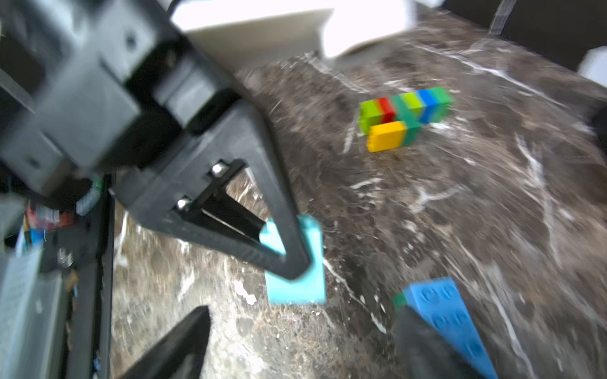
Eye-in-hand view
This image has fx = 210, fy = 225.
How much reach is still needed along the approach axis to get level with the green brick located at (370, 119)? (Unit: m) Roughly is fine. Use a full sentence.
The approach depth from the fingertips to the green brick located at (370, 119) is about 0.24 metres.
If the end effector should aim straight at the yellow brick located at (386, 135), what in-plane move is needed? (Unit: m) Roughly is fine. Use a full sentence.
For the TCP to aim directly at the yellow brick located at (386, 135), the required in-plane correction is 0.11 metres to the right and 0.03 metres up.
Relative to the gripper's current aim, how far over and up or down is the green brick located at (370, 119)? (Unit: m) Roughly is fine. Use a full sentence.
The sideways and vertical offset from the gripper's axis to the green brick located at (370, 119) is 0.09 metres to the right and 0.04 metres up.
Do I correct left or right to get aligned with the blue brick located at (426, 96)? Use a full sentence.
To center on the blue brick located at (426, 96), the arm must translate right.
Project the fingertip-to-blue brick located at (426, 96) vector onto the approach axis: how long is it? (Unit: m) Roughly is fine. Use a full sentence.
Moving straight along its axis, the tool tip reaches the level of the blue brick located at (426, 96) after 0.26 metres.
How far forward of the tool tip is the yellow brick located at (386, 135), along the tool axis? (Unit: m) Roughly is fine. Use a full sentence.
Depth-wise, along the approach, the yellow brick located at (386, 135) lies in front of the fingers by 0.22 metres.
Up or down in the image to point at the blue brick located at (426, 96)? Use a full sentence.
In this camera frame, the fingers aim at the blue brick located at (426, 96) once they move up.
